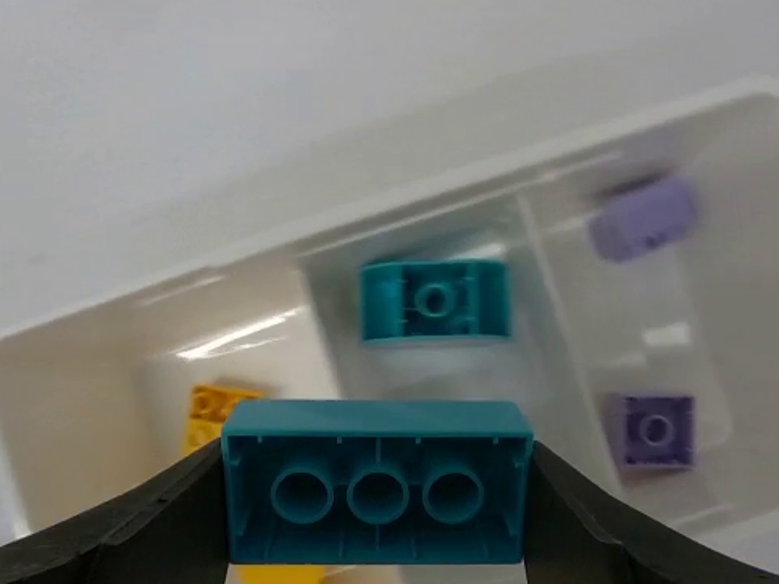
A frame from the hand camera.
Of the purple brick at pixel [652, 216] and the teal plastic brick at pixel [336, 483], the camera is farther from the purple brick.
